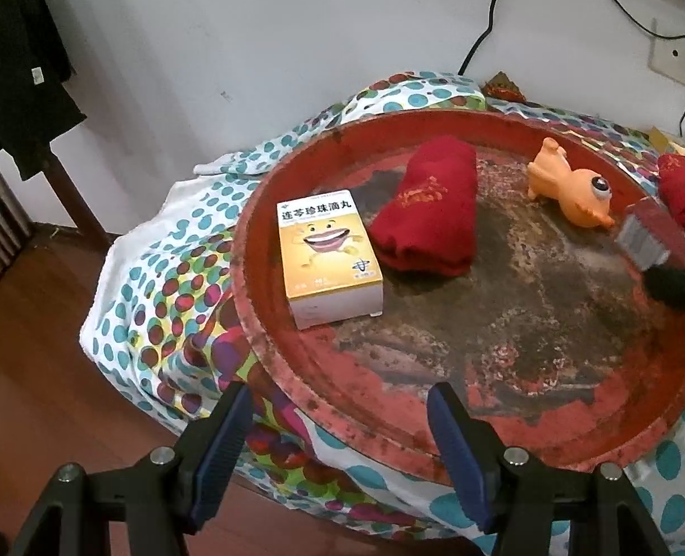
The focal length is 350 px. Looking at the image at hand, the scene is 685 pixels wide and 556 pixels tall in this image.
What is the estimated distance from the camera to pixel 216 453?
0.075 metres

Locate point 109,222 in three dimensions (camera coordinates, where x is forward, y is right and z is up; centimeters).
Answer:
(112.9, -92.2, 23.2)

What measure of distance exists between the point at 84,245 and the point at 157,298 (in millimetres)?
1518

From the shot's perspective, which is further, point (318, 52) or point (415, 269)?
point (318, 52)

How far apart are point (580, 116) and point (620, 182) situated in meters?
0.239

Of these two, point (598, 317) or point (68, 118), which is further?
point (68, 118)

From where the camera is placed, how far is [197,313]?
34.7 cm

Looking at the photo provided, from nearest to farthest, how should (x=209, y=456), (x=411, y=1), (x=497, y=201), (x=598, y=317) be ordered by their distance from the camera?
1. (x=209, y=456)
2. (x=598, y=317)
3. (x=497, y=201)
4. (x=411, y=1)

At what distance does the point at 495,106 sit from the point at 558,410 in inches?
15.50

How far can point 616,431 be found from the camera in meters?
0.122

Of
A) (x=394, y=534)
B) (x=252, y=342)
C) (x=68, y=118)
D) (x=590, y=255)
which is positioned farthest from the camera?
(x=68, y=118)

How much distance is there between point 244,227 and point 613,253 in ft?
0.880

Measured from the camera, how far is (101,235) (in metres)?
0.814

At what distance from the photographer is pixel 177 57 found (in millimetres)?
534

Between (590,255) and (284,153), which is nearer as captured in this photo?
(590,255)

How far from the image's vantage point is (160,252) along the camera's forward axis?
43.8 centimetres

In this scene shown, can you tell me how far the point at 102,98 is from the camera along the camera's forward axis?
660 millimetres

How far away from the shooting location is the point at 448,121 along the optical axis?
0.984 ft

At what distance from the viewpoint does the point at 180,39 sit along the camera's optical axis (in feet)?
1.638

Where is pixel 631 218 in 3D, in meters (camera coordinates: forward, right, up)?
(0.137, 0.158, 0.035)

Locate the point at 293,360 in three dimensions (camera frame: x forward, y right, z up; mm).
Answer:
(175, -26, -43)

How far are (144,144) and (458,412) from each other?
3.108ft

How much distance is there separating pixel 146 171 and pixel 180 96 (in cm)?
31.6
